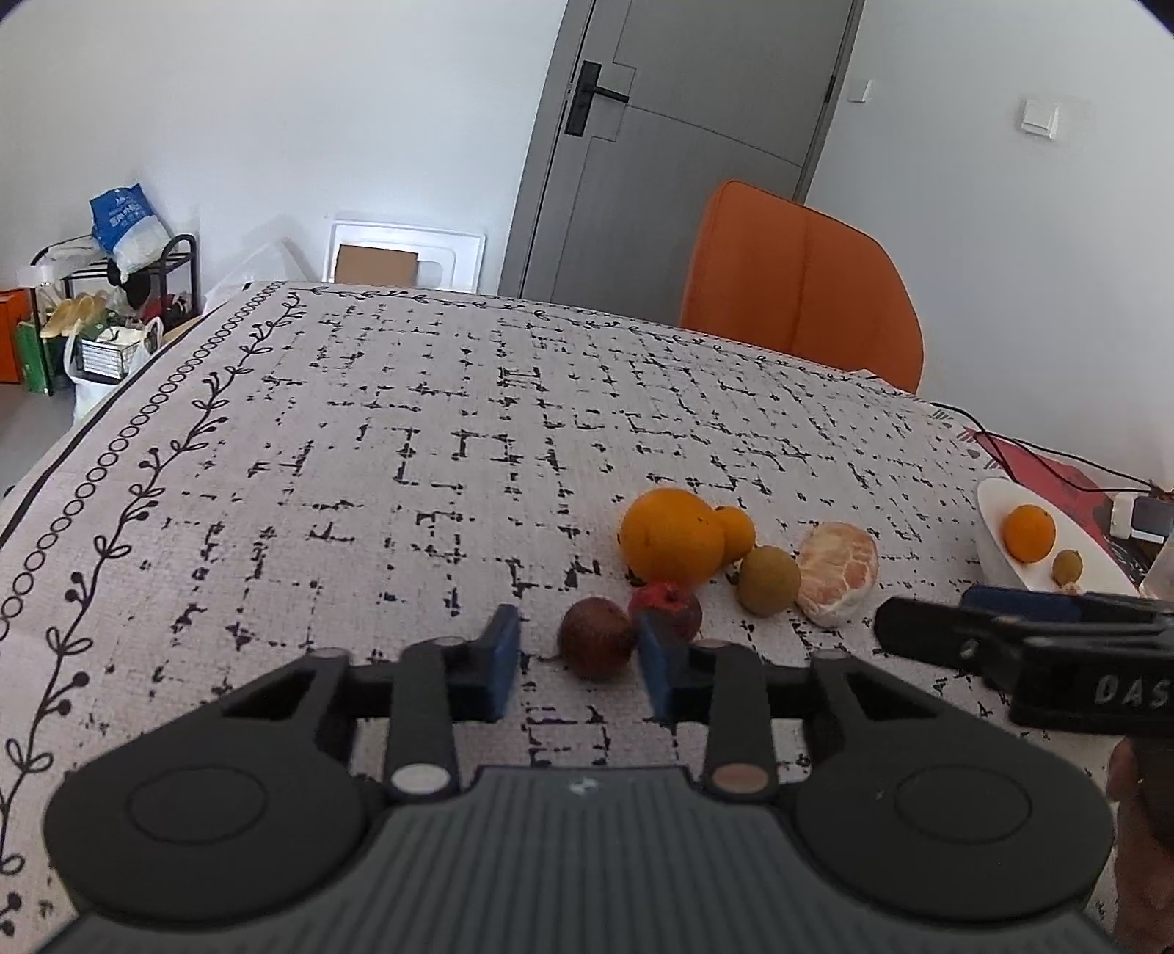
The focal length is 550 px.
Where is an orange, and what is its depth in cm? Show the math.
Position in the image: (670, 534)
Edges: (619, 529), (725, 543)
Size in the image = sqrt((725 - 619)**2 + (543 - 529)**2) = 107 px
Real size ~ 3.9 cm
Distance from the camera = focal length * real size / size in the image = 550 * 3.9 / 107 = 20.0 cm
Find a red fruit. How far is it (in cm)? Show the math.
Position in the image: (679, 597)
Edges: (635, 592), (701, 622)
Size in the image = sqrt((701 - 635)**2 + (622 - 592)**2) = 72 px
Real size ~ 2.4 cm
Distance from the camera = focal length * real size / size in the image = 550 * 2.4 / 72 = 18.3 cm
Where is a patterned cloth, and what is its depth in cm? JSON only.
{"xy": [356, 468], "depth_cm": 21.0}
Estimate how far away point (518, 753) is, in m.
0.137
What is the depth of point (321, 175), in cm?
125.5
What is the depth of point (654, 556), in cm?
18.5
